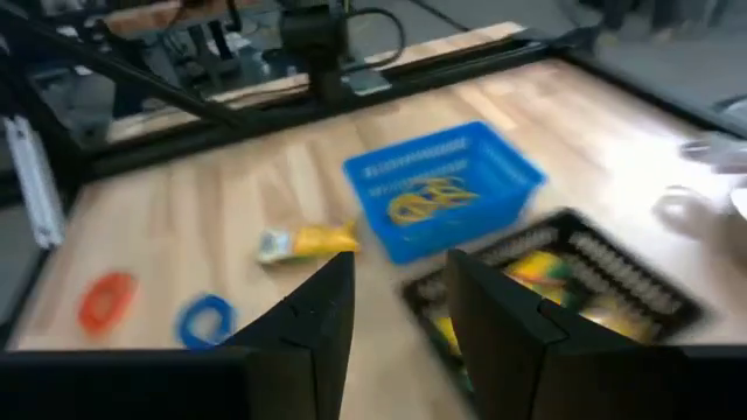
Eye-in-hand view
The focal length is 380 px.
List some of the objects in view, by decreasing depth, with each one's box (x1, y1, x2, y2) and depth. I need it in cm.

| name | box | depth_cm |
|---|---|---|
| blue plastic basket | [344, 121, 545, 264] | 40.0 |
| red ring | [78, 272, 135, 336] | 35.5 |
| blue ring | [177, 295, 235, 350] | 33.6 |
| black tray | [403, 209, 703, 398] | 28.6 |

